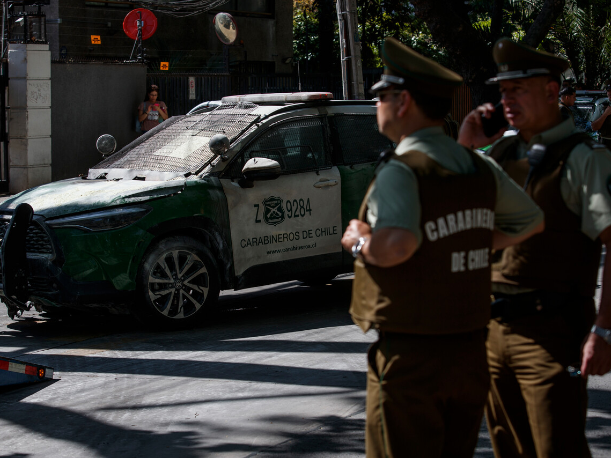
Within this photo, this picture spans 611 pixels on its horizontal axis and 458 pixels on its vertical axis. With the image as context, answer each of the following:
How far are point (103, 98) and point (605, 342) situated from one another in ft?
48.3

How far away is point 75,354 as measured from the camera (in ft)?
19.2

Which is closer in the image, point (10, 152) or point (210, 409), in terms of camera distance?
point (210, 409)

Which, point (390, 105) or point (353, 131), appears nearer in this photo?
point (390, 105)

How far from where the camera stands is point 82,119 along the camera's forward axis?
1594cm

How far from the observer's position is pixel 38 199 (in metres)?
6.43

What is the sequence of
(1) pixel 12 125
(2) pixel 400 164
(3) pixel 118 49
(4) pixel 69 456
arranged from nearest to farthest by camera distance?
(2) pixel 400 164, (4) pixel 69 456, (1) pixel 12 125, (3) pixel 118 49

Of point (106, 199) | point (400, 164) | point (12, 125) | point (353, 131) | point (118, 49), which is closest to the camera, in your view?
point (400, 164)

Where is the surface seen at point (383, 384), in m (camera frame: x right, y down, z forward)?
(0.24, 0.47, 2.48)

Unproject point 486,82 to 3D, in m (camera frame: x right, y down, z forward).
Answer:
(0.75, -0.61, 3.40)

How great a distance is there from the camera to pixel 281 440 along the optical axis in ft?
13.7

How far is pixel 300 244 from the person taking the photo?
6.98m

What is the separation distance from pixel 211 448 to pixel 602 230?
2266 mm

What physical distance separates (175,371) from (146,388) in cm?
34

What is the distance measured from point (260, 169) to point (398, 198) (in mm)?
4242

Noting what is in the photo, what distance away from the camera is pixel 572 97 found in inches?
425

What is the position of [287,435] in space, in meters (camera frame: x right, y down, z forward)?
(-0.09, 1.07, 4.24)

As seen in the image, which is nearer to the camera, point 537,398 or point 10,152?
point 537,398

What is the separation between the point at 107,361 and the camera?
564 cm

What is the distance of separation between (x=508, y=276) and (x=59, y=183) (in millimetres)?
4984

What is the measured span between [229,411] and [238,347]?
1.35 meters

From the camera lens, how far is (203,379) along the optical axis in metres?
5.16

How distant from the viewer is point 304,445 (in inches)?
161
